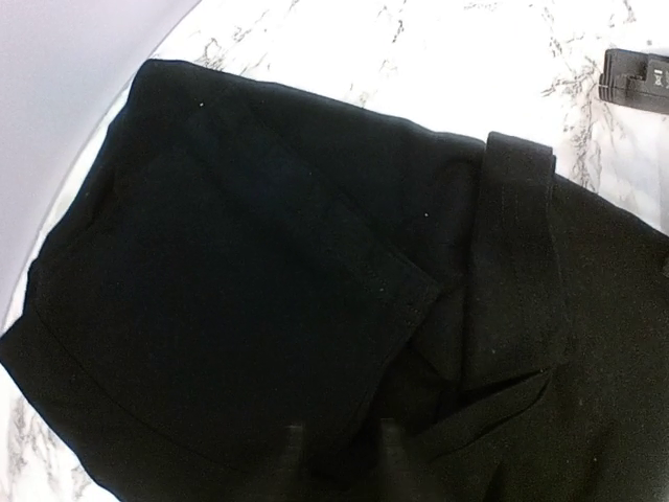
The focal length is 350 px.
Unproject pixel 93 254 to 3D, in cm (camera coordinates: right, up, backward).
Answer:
(-17.5, 0.2, -20.7)

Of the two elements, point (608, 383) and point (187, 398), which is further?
point (187, 398)

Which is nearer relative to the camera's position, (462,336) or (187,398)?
(462,336)

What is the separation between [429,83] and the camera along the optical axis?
20.7 centimetres

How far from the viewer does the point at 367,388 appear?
0.150 meters

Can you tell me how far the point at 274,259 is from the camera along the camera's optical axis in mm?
180

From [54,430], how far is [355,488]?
0.672 feet

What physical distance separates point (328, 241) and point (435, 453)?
4.49 inches

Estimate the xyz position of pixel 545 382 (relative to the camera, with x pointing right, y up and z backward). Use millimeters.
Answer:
(89, -54, -130)

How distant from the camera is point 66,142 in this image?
25.4 cm

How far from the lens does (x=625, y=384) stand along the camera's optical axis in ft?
0.424

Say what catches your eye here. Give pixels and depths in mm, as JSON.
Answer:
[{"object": "black cloth", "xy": [261, 293], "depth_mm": 178}]

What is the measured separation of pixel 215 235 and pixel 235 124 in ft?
0.242

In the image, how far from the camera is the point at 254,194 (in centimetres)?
19.1

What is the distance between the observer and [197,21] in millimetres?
274

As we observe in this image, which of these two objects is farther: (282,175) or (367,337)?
(282,175)

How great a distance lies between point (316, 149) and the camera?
194mm

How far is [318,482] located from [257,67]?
27.2cm
